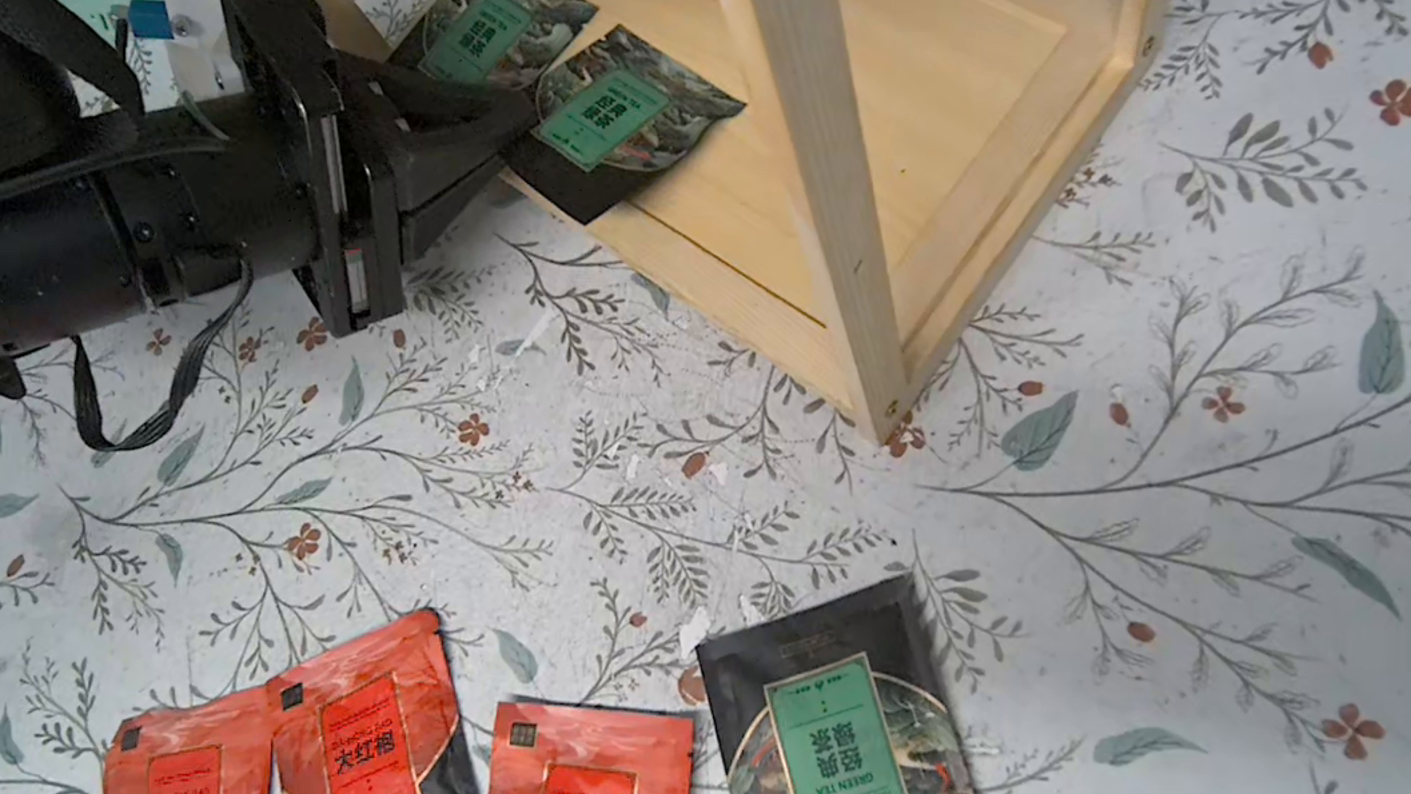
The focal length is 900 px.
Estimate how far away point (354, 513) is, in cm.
39.1
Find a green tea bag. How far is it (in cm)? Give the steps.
Location: (621, 119)
Edges: (529, 184), (677, 64)
Apparent size = sqrt((677 - 529)**2 + (184 - 64)**2) = 191 px
Actual size ~ 7.9 cm
Distance from the camera = focal length * actual size / apparent size = 900 * 7.9 / 191 = 37.2 cm
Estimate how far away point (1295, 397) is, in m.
0.304
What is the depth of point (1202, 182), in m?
0.335
